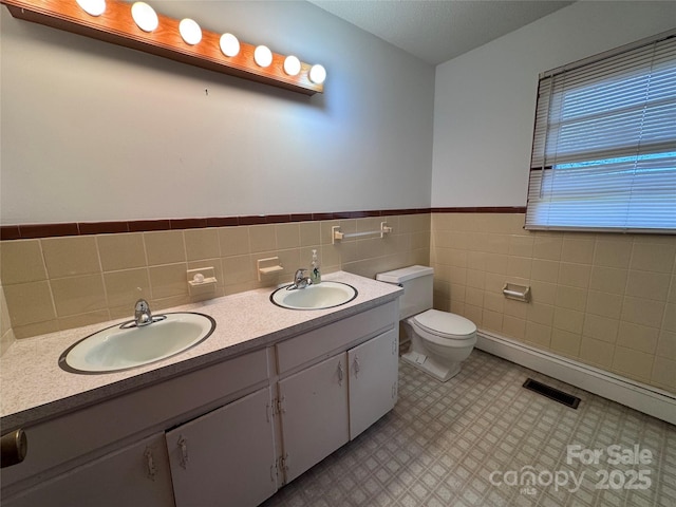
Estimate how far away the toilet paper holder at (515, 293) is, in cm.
197.3
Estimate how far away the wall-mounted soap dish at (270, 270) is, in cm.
144.9
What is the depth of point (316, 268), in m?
1.539
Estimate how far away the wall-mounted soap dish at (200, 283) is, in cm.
124.3
